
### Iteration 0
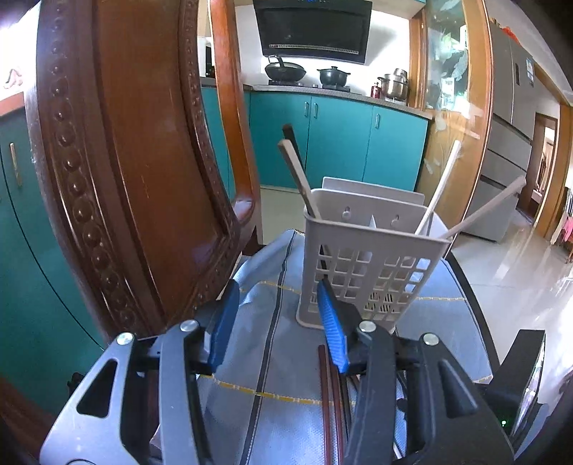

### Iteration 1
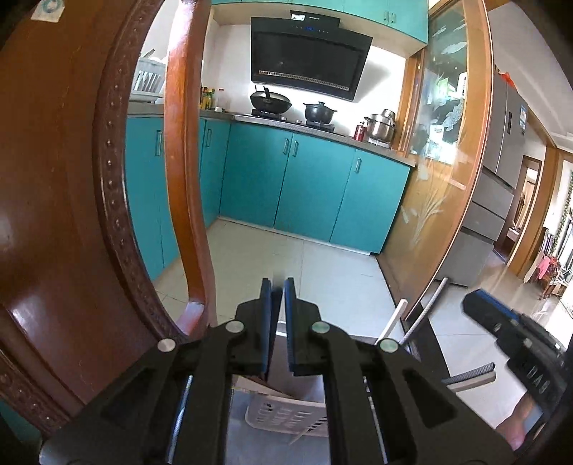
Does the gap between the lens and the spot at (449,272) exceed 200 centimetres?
No.
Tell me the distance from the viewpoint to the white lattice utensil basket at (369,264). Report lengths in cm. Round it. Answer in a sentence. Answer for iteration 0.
The image puts the white lattice utensil basket at (369,264) at a depth of 19 centimetres.
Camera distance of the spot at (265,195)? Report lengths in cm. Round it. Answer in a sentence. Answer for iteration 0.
From the lens, the spot at (265,195) is about 158 centimetres away.
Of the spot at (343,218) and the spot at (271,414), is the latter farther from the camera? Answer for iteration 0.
No.
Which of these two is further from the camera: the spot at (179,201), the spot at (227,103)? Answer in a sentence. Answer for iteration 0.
Between the spot at (179,201) and the spot at (227,103), the one lying at greater depth is the spot at (227,103).
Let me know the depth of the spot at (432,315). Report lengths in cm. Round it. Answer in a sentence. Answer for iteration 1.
From where the picture was taken, the spot at (432,315) is about 107 centimetres away.
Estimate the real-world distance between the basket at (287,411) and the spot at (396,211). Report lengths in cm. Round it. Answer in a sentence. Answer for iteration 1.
From the basket at (287,411) to the spot at (396,211) it is 154 centimetres.
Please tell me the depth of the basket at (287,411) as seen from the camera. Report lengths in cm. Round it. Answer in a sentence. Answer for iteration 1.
The basket at (287,411) appears at a camera distance of 14 centimetres.
